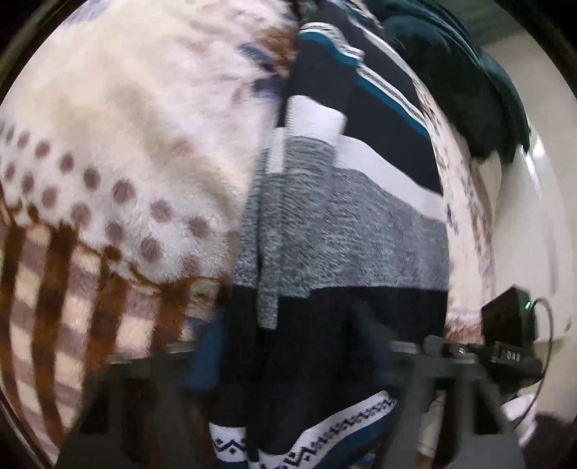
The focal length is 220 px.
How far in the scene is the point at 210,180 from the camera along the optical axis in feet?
0.324

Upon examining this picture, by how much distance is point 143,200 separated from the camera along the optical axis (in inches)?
3.16

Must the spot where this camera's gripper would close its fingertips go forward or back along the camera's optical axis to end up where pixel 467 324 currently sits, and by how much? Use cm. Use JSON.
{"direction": "forward", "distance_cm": 15.9}

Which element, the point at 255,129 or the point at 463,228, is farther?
the point at 463,228

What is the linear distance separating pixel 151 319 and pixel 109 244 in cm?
3.6

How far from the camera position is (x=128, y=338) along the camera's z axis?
0.068 m

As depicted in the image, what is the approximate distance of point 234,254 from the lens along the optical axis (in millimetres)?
101

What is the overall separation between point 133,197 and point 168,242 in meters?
0.027

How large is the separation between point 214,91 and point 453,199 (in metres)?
0.431

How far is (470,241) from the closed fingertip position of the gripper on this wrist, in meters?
0.461

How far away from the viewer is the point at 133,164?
0.257ft

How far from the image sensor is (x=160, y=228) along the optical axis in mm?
84

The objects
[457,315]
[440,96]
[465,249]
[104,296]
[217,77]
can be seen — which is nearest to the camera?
[104,296]

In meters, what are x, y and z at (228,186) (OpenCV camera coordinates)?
(-0.030, -0.028, 0.104)

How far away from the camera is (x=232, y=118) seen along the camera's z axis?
110mm

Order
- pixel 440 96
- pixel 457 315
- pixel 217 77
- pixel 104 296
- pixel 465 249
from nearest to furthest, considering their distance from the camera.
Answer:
pixel 104 296 → pixel 217 77 → pixel 457 315 → pixel 465 249 → pixel 440 96

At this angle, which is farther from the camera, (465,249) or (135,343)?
(465,249)

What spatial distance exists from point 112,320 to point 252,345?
0.201ft

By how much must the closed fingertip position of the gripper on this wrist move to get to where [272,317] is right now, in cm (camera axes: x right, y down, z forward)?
(-0.6, -0.5, -4.4)

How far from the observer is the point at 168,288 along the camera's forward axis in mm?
82

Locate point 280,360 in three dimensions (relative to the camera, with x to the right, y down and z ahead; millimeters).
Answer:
(-4, 50, 86)

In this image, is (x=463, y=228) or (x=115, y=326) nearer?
(x=115, y=326)

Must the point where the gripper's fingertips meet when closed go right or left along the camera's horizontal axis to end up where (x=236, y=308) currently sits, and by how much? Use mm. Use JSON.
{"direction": "left", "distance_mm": 21}

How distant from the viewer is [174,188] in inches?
3.50

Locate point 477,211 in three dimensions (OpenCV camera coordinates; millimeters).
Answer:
(569, -101, 482)

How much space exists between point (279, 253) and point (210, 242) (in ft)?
0.105

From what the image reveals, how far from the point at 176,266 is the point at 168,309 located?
0.019 meters
